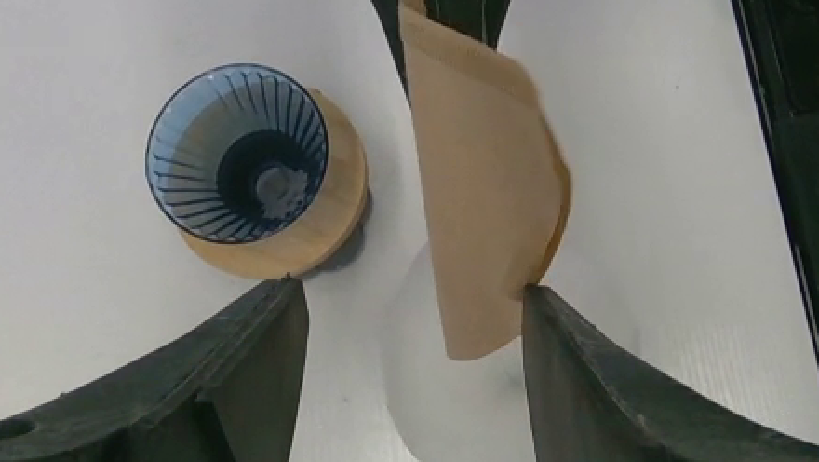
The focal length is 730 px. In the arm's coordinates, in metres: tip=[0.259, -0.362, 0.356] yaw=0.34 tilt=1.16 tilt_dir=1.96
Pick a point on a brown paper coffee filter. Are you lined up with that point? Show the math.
Brown paper coffee filter: pixel (490, 159)
Spot straight below the gripper: (495, 374)
Offset right in the picture ≈ 0.017 m
Offset up in the picture ≈ 0.024 m
Picture right, in the arm's axes = (cos(yaw), sin(yaw)) = (cos(0.34), sin(0.34)) = (0.943, 0.333)
Picture up, in the arm's axes = (-sin(yaw), cos(yaw)) = (-0.333, 0.943)
Move = offset right × picture right + offset up × picture up = 0.017 × (0.943, 0.333) + 0.024 × (-0.333, 0.943) = (0.008, 0.028) m
Target = tip + move = (0.259, -0.362) + (0.008, 0.028) = (0.267, -0.334) m
Distance to move = √(0.008² + 0.028²) = 0.029 m
Lined up (within 0.02 m)? 0.029 ≥ 0.02, so no
